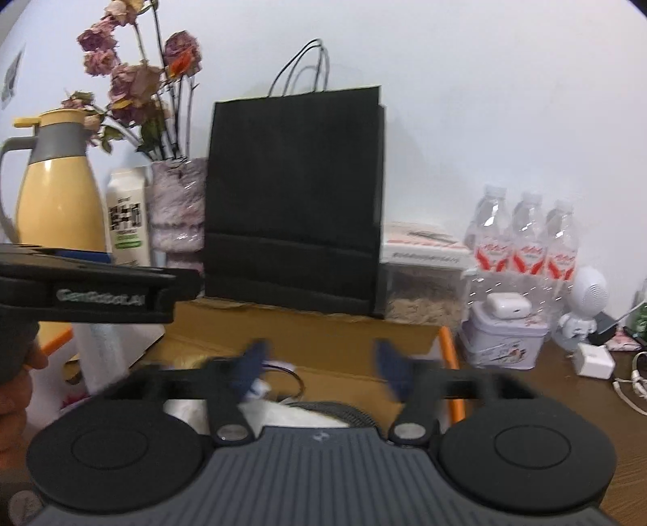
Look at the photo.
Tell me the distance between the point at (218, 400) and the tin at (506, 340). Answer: 0.359 m
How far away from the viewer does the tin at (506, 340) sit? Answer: 0.317 m
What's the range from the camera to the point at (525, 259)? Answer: 0.362 m
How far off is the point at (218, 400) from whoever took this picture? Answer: 0.068 m
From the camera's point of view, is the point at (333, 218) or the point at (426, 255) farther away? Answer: The point at (333, 218)
